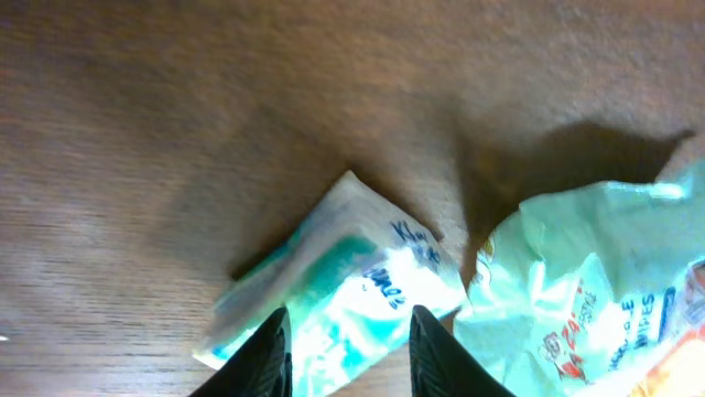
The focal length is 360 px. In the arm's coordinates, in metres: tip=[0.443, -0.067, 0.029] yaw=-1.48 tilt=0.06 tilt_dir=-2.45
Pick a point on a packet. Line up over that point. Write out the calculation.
Packet: pixel (360, 266)
Going straight down, the gripper lands at: (348, 307)
Gap right in the image ≈ 0.003 m
Gap up in the image ≈ 0.018 m
Image right, in the arm's axes = (cos(yaw), sin(yaw)) = (cos(-1.48), sin(-1.48)) = (0.091, -0.996)
Image up, in the arm's axes = (-sin(yaw), cos(yaw)) = (0.996, 0.091)
Move = gap right × image right + gap up × image up = 0.003 × (0.091, -0.996) + 0.018 × (0.996, 0.091) = (0.018, -0.001) m
Goal = tip + move = (0.443, -0.067) + (0.018, -0.001) = (0.461, -0.068) m
Length of the move = √(0.018² + (-0.001)²) = 0.018 m
Already lined up (within 0.02 m)? 0.018 < 0.02, so yes
